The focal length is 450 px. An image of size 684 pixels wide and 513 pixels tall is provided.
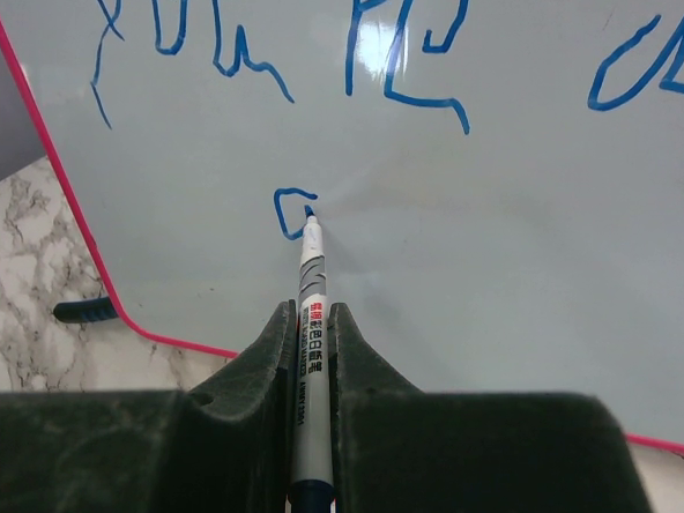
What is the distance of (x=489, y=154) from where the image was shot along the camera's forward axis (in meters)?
0.169

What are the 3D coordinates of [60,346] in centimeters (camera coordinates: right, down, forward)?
(-21.0, 6.7, 33.2)

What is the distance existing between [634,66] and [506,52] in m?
0.039

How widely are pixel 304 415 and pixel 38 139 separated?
50.9cm

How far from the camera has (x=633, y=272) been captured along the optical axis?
17.9cm

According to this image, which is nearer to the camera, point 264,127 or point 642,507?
point 642,507

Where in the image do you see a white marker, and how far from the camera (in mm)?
(311, 321), 133 mm

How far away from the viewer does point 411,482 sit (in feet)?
0.100

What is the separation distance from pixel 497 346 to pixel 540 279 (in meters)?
0.044

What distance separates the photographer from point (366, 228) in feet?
0.660

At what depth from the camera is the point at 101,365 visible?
0.320 m

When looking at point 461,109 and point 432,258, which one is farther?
point 432,258

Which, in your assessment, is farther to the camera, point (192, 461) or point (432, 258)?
point (432, 258)

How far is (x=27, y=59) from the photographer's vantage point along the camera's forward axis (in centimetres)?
19.8

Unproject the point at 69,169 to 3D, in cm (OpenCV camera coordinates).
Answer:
(-14.0, -4.5, 22.9)

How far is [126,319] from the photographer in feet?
0.958

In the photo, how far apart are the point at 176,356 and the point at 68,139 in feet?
0.530

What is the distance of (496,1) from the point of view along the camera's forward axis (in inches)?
5.55
